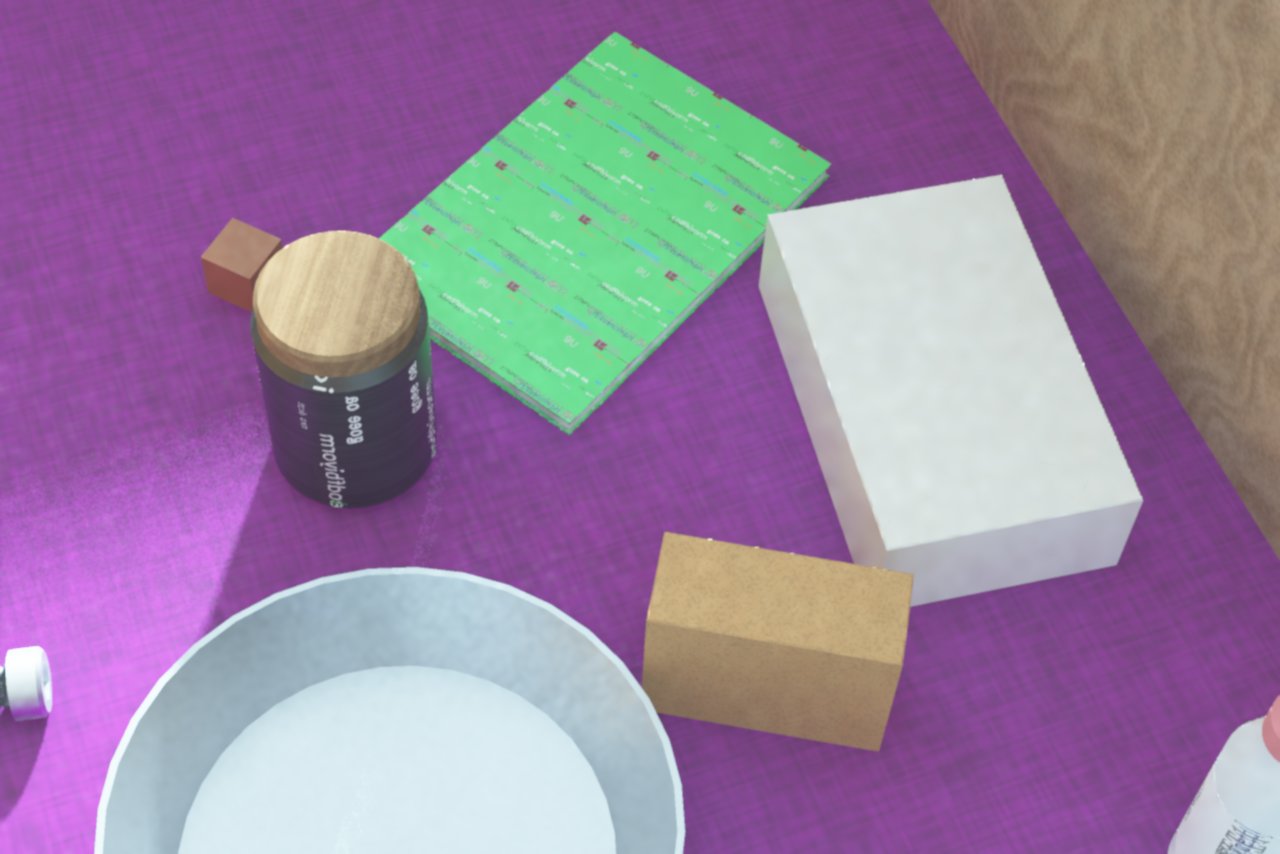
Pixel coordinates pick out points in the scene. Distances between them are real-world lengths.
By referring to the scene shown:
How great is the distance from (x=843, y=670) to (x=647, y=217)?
12.06 inches

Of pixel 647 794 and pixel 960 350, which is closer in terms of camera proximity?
pixel 647 794

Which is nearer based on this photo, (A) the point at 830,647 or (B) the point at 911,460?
(A) the point at 830,647

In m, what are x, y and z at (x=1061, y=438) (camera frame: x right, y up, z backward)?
(0.192, -0.005, -1.012)

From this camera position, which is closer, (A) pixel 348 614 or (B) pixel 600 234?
(A) pixel 348 614

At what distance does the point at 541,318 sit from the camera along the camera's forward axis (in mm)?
1101

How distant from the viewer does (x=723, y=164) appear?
1.16m

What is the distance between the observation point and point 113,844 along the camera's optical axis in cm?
90.7

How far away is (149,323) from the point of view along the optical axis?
1104 millimetres

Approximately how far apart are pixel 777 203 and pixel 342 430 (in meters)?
0.28

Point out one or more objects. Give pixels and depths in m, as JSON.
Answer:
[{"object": "cube", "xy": [238, 262], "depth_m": 1.091}, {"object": "box", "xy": [775, 640], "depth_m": 0.922}]

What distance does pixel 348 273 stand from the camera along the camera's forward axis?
0.97 meters

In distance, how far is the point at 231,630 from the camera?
3.151 feet

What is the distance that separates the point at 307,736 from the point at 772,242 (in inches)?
12.83

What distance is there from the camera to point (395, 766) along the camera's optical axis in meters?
0.97

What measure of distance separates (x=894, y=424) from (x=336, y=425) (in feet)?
0.83

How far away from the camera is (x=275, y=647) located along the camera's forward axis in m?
0.97

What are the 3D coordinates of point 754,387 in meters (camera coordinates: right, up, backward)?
(0.056, 0.019, -1.094)
